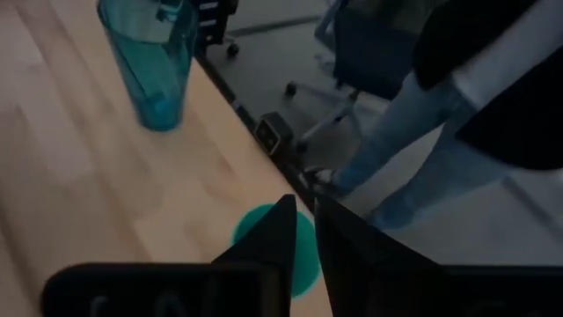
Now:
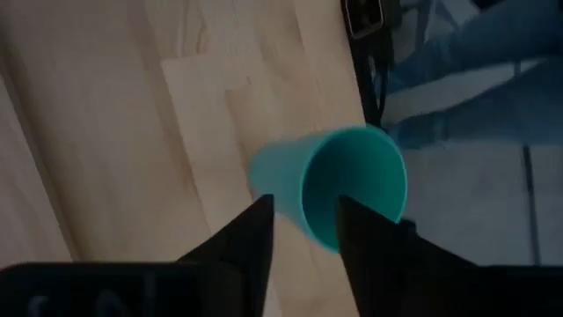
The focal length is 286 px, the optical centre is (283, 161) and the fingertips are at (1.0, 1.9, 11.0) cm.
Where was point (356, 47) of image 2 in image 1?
[275, 160]
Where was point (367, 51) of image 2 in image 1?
[283, 160]
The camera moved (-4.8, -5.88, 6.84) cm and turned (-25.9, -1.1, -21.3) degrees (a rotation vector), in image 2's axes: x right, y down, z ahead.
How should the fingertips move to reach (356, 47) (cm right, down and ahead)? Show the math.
Match in image 1: (275, 160)
Lens distortion: small
With the camera's turn undone = (275, 160) rotated by (25.9, 1.1, 21.3) degrees = (307, 22)
Shift in x = 307 - 356 = -49 px
Pixels from centre = 307 - 283 = 24 px
Depth = (focal length × move right - pixels from centre × move ahead) / shift = (286 × (-4.8) - 24 × 6.84) / (-49) = (-1372.8 - 164.16) / (-49) = -1536.96 / (-49) = 31.4 cm
Right of the camera = (x - centre x) × depth / focal length = (356 - 283) × 31.4 / 286 = 8.0 cm
Down from the camera = (y - centre y) × depth / focal length = (47 - 161) × 31.4 / 286 = -12.5 cm
From the fingertips = (right, down, depth) - fingertips = (8.0, -12.5, 31.4) - (1.0, 1.9, 11.0) = (7.0, -14.4, 20.4) cm
Would the fingertips close on that exact spot? no
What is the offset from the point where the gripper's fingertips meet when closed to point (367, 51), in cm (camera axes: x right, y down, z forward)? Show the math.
Match in image 1: (283, 160)
Lens distortion: small
With the camera's turn undone = (283, 160) rotated by (25.9, 1.1, 21.3) degrees = (315, 25)
Shift in x = 315 - 367 = -52 px
Pixels from centre = 315 - 283 = 32 px
Depth = (focal length × move right - pixels from centre × move ahead) / shift = (286 × (-4.8) - 32 × 6.84) / (-52) = (-1372.8 - 218.88) / (-52) = -1591.68 / (-52) = 30.6 cm
Right of the camera = (x - centre x) × depth / focal length = (367 - 283) × 30.6 / 286 = 9.0 cm
Down from the camera = (y - centre y) × depth / focal length = (51 - 161) × 30.6 / 286 = -11.8 cm
From the fingertips = (right, down, depth) - fingertips = (9.0, -11.8, 30.6) - (1.0, 1.9, 11.0) = (8.0, -13.7, 19.6) cm
Would the fingertips close on that exact spot? no
